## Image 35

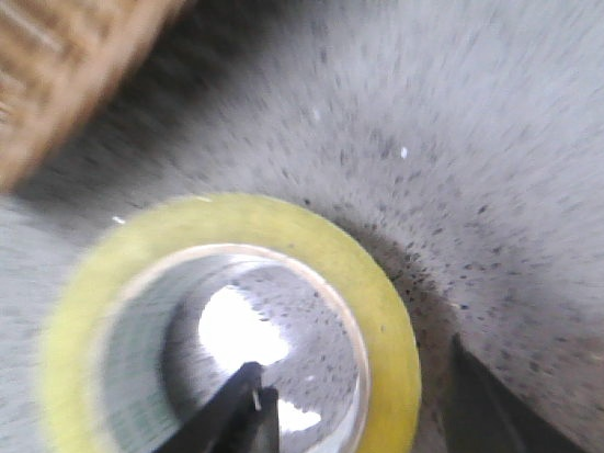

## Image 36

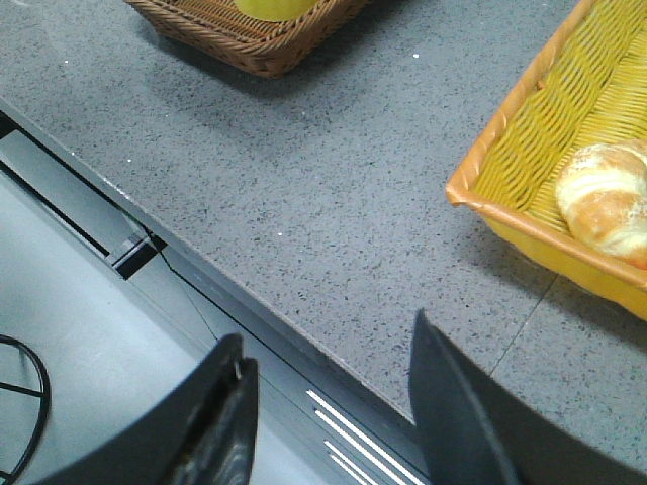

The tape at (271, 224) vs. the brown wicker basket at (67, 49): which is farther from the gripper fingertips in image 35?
the brown wicker basket
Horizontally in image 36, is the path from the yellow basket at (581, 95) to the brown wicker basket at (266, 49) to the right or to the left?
left
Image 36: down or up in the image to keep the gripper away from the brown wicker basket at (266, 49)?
down
